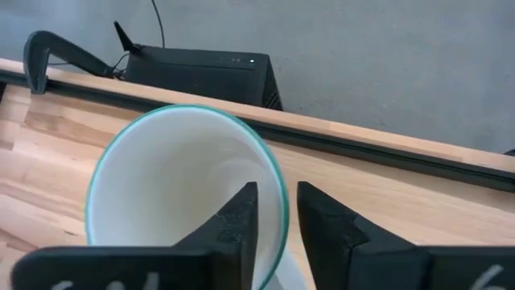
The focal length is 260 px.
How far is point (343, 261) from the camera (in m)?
0.064
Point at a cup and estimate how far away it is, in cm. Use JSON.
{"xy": [185, 156], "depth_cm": 14.2}
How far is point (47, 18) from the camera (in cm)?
151.0
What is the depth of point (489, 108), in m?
1.004
